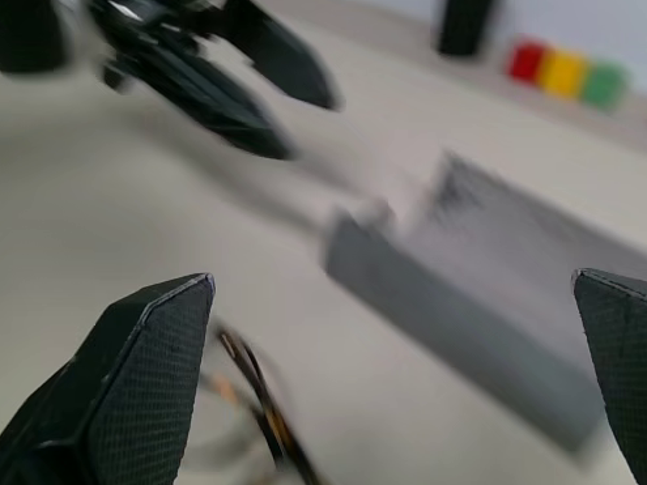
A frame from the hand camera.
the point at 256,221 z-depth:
31.3cm
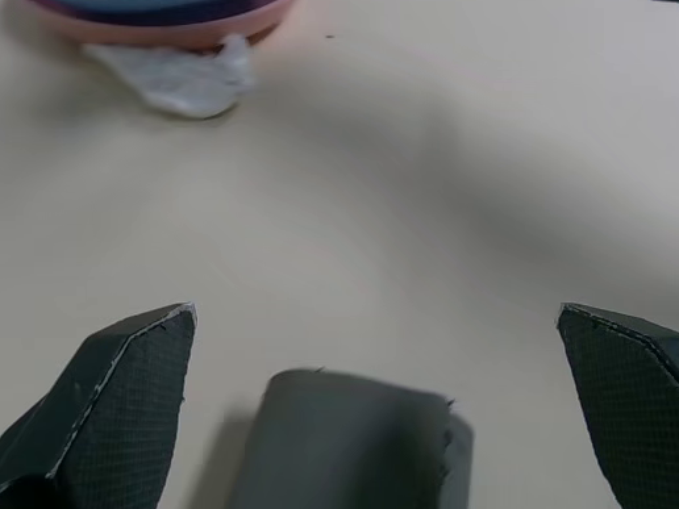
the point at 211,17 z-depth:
29.7cm
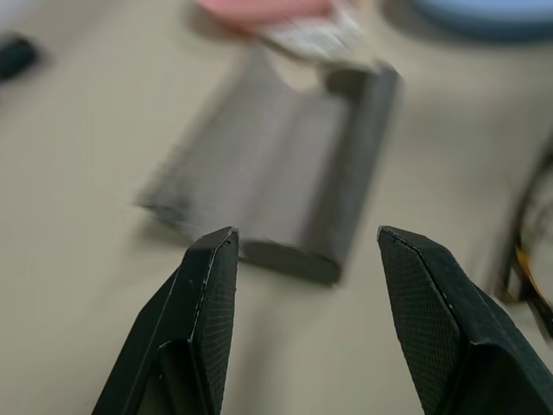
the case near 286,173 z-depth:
23.0cm
